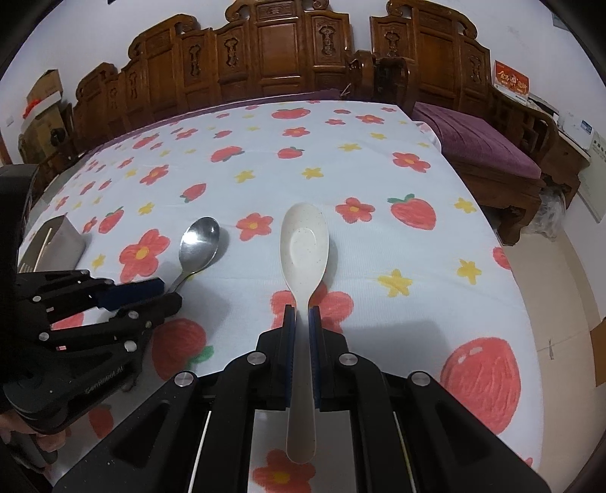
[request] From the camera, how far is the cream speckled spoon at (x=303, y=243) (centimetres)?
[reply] 15.1cm
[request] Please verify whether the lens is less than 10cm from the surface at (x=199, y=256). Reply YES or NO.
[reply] NO
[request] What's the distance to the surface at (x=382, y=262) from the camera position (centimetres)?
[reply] 17.5cm
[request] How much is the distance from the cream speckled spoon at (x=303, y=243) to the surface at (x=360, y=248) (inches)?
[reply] 2.2in
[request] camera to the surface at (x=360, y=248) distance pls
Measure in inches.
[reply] 7.3in
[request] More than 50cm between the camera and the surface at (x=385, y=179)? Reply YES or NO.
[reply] NO
